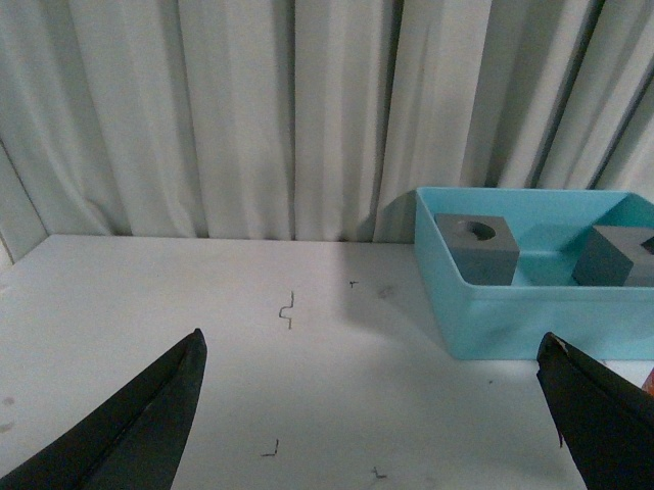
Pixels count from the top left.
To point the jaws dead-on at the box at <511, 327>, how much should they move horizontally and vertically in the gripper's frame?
17.3 centimeters right, 19.5 centimeters down
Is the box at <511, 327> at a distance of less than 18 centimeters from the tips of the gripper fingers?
No
